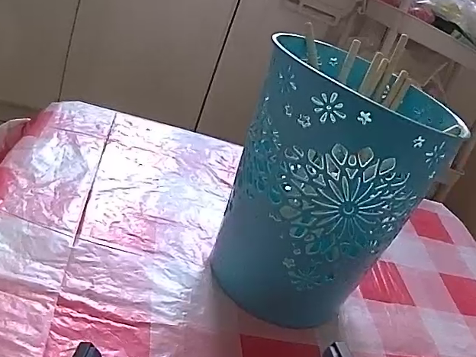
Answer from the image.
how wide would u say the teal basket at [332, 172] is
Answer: It measures about 10.3 cm.
